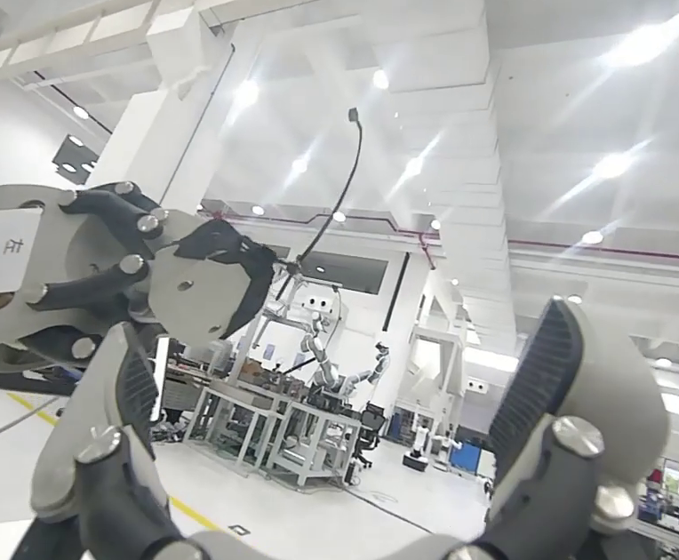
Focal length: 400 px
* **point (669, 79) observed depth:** 384 cm
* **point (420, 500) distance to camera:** 473 cm
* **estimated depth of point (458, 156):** 499 cm
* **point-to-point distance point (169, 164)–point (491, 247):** 462 cm
